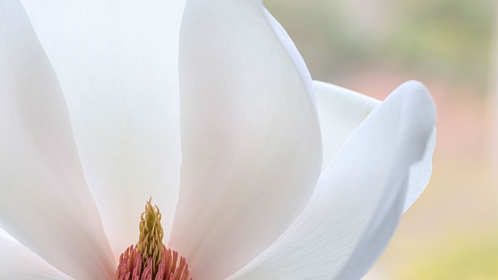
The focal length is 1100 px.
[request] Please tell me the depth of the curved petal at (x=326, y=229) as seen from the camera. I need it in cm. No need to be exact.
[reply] 28 centimetres.
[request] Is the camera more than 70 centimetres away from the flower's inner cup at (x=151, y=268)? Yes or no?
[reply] No.
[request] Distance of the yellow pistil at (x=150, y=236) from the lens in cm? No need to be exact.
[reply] 29 centimetres.
